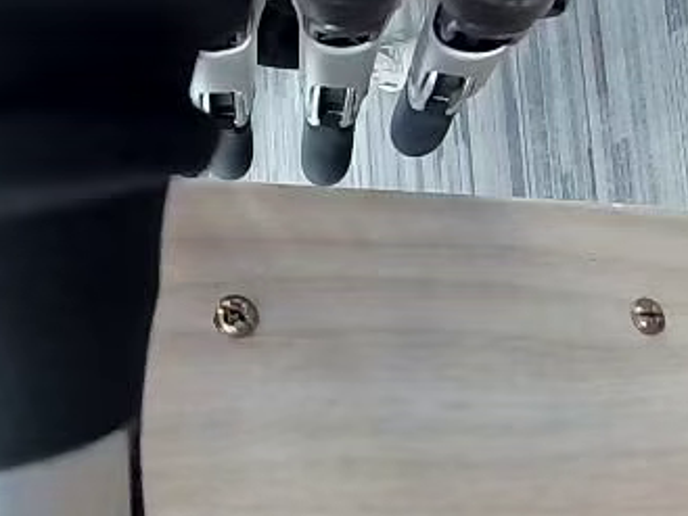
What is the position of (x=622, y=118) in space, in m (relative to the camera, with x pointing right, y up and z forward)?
(0.377, 0.189, 0.984)

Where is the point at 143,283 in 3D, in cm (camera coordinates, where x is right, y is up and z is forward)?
(-2.0, -0.2, 6.2)

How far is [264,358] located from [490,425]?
0.062m

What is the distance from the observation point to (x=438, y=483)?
0.160 metres

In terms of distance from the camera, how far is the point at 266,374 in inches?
6.02

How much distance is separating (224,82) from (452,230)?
7.8cm

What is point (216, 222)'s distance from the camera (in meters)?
0.161

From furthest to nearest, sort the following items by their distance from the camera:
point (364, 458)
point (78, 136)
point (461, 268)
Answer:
point (461, 268)
point (364, 458)
point (78, 136)

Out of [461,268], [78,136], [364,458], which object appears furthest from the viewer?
[461,268]

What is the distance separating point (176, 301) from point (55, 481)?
90mm

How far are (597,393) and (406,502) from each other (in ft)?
0.215

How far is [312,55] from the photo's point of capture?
14.0 cm

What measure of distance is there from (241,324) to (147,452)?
0.134 ft

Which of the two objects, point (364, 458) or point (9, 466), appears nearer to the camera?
point (9, 466)

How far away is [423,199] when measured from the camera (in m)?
0.179

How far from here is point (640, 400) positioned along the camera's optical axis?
0.625ft

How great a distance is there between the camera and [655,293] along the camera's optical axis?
0.682 ft

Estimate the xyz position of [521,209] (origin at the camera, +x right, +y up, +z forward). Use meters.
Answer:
(0.049, 0.013, 0.192)

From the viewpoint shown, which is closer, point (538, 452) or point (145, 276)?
point (145, 276)

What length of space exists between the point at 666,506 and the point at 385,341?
0.292ft

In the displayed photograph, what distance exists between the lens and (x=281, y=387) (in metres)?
0.153

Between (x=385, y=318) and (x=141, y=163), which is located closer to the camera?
(x=141, y=163)

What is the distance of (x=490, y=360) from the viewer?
0.176 metres
